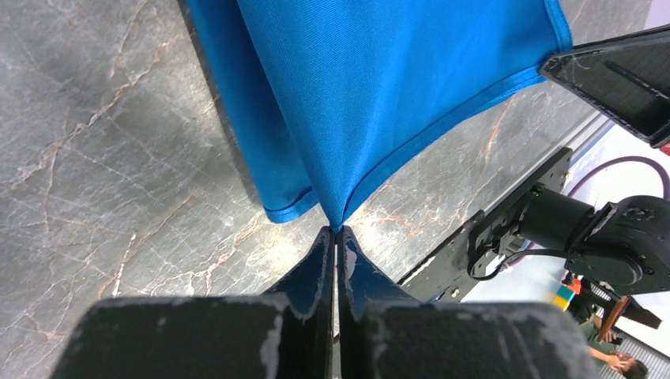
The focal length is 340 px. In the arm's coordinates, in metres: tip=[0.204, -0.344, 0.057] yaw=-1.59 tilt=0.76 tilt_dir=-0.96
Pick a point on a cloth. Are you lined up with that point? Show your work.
Cloth: pixel (352, 76)
Where the gripper would land if lowered straight down: (290, 200)
Gap right in the image ≈ 0.035 m
Gap up in the image ≈ 0.060 m
Image right, in the arm's axes = (cos(yaw), sin(yaw)) = (cos(-1.59), sin(-1.59)) = (-0.019, -1.000)
Image up, in the arm's axes = (-sin(yaw), cos(yaw)) = (1.000, -0.019)
Move = gap right × image right + gap up × image up = 0.035 × (-0.019, -1.000) + 0.060 × (1.000, -0.019) = (0.059, -0.036) m
Goal = tip + move = (0.204, -0.344) + (0.059, -0.036) = (0.263, -0.380) m
Length of the move = √(0.059² + (-0.036)²) = 0.069 m
Lined up (within 0.02 m)? 0.069 ≥ 0.02, so no
